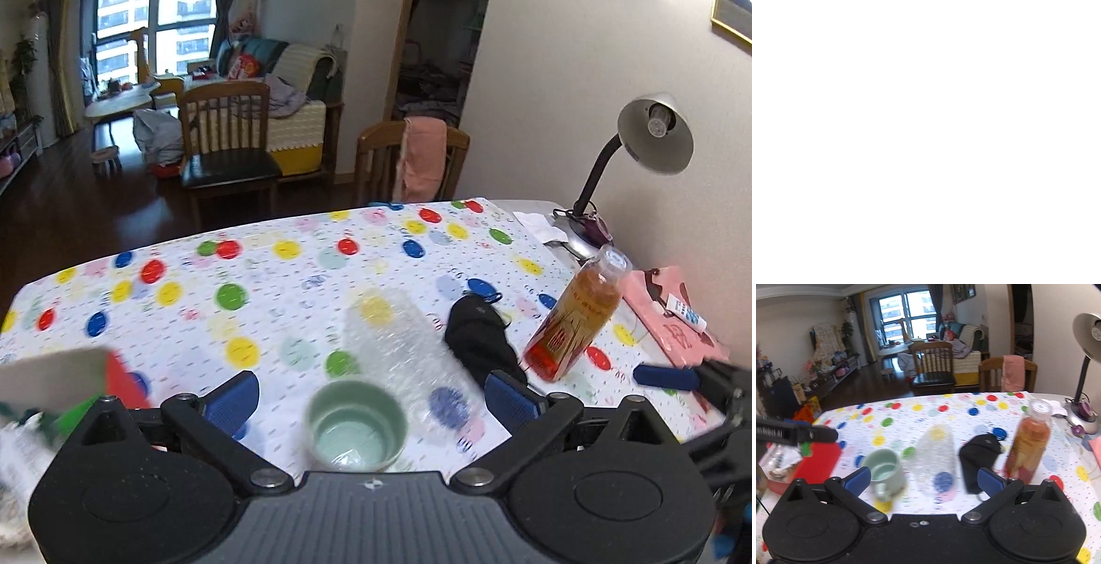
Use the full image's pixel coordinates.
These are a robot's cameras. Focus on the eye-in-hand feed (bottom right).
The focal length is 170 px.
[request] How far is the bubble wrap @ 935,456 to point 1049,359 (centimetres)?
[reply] About 92.3 cm, straight-line.
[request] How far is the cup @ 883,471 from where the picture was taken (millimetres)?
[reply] Approximately 356 mm.
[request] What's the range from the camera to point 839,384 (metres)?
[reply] 3.363 m or so.
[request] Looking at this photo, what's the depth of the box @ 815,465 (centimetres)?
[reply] Looks like 32.9 cm.
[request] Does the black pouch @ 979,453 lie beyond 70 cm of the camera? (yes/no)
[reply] No
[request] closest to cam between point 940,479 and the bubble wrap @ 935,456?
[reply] Point 940,479 sits closer.
